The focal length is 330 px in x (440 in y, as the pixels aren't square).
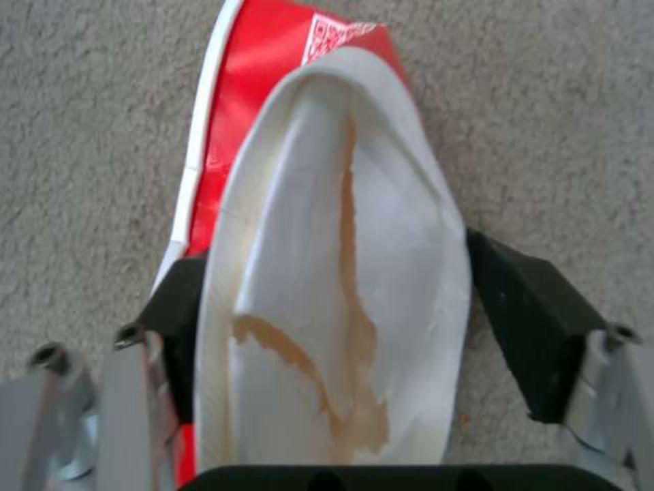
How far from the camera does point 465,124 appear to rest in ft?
0.42
